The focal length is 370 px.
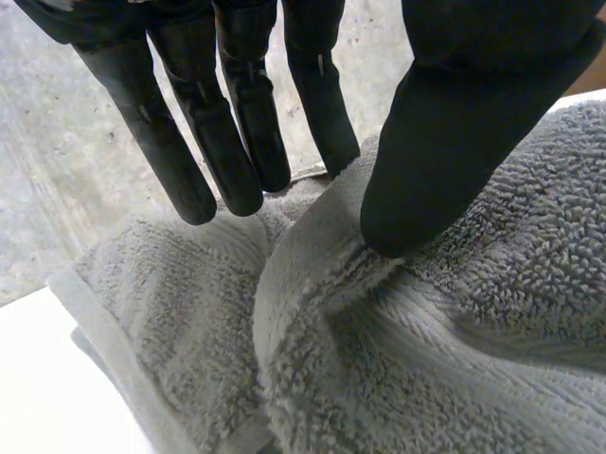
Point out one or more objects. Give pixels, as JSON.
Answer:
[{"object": "towel", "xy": [454, 331]}]

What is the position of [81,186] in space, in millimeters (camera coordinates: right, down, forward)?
(-290, -57, 482)

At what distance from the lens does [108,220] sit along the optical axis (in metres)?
0.50

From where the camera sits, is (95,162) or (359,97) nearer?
(95,162)

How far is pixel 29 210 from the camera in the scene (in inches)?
17.65

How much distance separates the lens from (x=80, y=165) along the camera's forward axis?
1.572 feet

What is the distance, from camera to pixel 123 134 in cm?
51.1

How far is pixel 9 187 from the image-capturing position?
1.428 feet

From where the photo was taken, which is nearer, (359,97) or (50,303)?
(50,303)

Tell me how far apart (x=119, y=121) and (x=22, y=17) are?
0.485 ft

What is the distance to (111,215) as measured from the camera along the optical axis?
1.654 feet

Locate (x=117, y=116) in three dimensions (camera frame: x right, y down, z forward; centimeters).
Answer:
(-25.5, -15.5, 50.5)

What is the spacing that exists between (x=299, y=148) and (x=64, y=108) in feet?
1.24

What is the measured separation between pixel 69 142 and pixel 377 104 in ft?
2.03

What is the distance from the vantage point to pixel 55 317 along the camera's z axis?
14.67 inches

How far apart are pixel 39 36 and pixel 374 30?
2.117 ft

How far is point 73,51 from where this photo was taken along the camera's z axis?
1.542 feet

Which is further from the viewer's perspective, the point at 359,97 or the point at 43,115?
the point at 359,97
